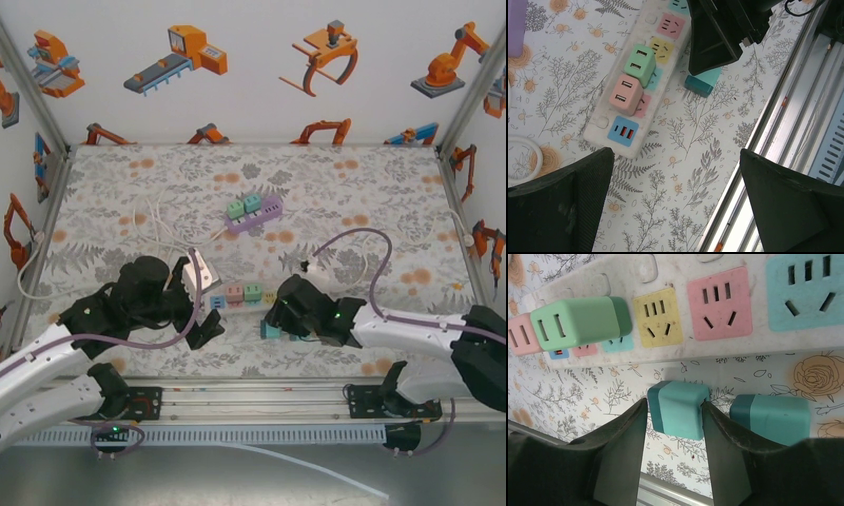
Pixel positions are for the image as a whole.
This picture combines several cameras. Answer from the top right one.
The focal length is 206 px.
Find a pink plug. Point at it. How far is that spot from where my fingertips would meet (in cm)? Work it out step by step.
Where the fingertips would meet: pixel (675, 152), depth ≈ 14.9 cm
Pink plug: pixel (625, 94), depth ≈ 23.9 cm
Forward = object depth - fingertip depth = 23.9 - 14.9 = 9.0 cm
Right of the fingertips ≈ -5.8 cm
Down from the fingertips ≈ -5.6 cm
Total distance = √(forward² + right² + down²) = √(9.0² + (-5.8)² + (-5.6)²) = 12.1 cm
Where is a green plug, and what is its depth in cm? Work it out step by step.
Location: (639, 63)
Edge pixels: (635, 77), (649, 47)
Apparent span = √((649 - 635)² + (77 - 47)²) = 33 px
True span ≈ 4.0 cm
Distance from the camera = focal length × true span / apparent span = 206 × 4.0 / 33 = 25.0 cm
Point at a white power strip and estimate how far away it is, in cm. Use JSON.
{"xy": [621, 139], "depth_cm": 27.8}
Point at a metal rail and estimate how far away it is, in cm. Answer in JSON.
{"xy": [802, 131], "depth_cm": 31.8}
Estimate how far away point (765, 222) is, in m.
0.105
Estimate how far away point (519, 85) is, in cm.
31.4
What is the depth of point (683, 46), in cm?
30.1
